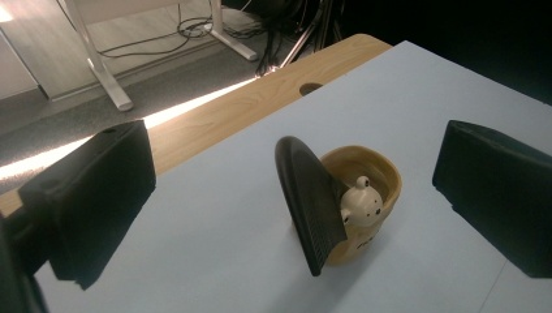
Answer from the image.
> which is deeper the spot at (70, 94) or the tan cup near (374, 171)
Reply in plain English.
Of the spot at (70, 94) and the tan cup near (374, 171), the one sitting further away is the spot at (70, 94).
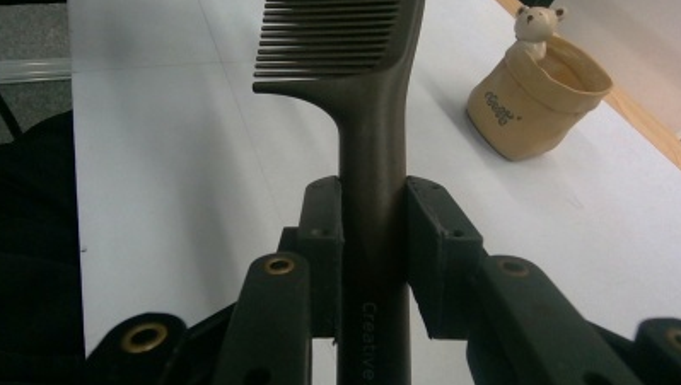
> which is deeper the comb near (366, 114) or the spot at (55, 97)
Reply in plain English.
Of the comb near (366, 114) and the spot at (55, 97), the one sitting further away is the spot at (55, 97).
